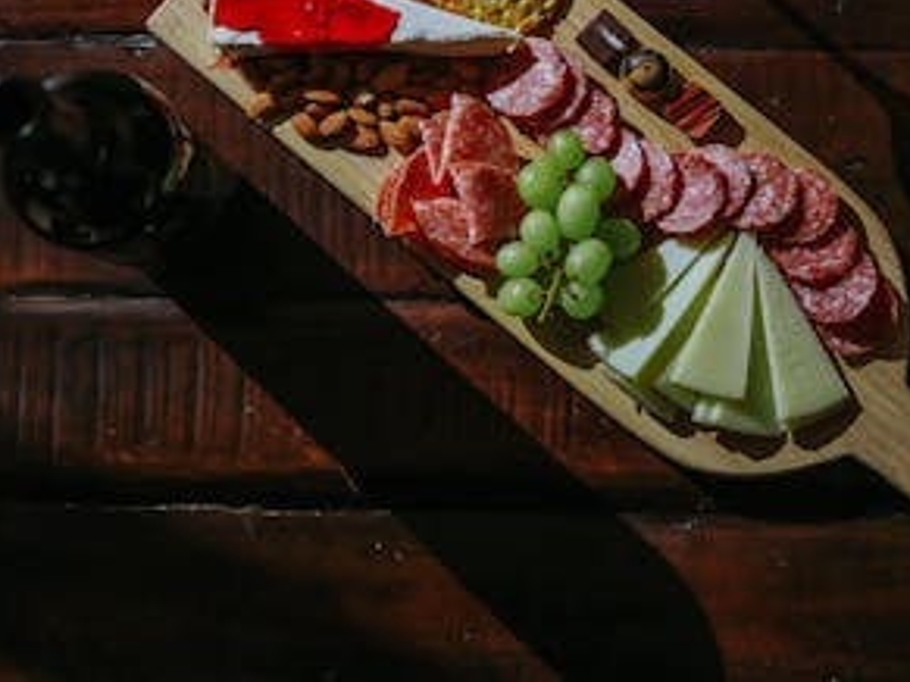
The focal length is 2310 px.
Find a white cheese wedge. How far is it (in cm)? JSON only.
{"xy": [398, 42], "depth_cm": 104.0}
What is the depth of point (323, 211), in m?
1.076
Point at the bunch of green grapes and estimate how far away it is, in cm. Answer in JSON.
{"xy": [564, 233], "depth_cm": 101.1}
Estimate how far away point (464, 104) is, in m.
1.040
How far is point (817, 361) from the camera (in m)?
1.035
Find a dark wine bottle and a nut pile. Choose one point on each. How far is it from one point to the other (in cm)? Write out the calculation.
Dark wine bottle: at (98, 161), depth ≈ 95.9 cm
Nut pile: at (354, 98), depth ≈ 105.5 cm
Difference in the image plane ≈ 10.3 cm
Depth difference = 105.5 - 95.9 = 9.6 cm
Distance = √(difference in the image plane² + depth difference²) = √(10.3² + 9.6²) = 14.1 cm
